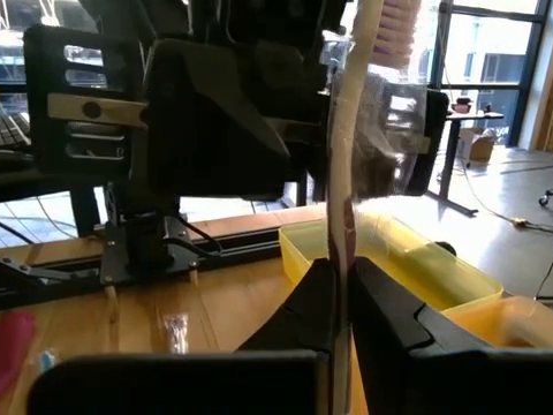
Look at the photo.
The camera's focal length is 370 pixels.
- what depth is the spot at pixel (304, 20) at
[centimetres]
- Maybe 17.4 cm.
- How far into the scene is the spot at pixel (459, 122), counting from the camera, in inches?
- Looks like 112.2 in.
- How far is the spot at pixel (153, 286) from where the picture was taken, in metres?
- The depth is 0.525 m.
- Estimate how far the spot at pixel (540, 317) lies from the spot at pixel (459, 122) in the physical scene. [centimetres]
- Around 286.0 cm.
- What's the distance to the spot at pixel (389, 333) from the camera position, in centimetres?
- The spot at pixel (389, 333) sits about 6.2 cm away.
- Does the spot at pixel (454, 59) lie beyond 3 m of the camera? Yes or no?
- yes
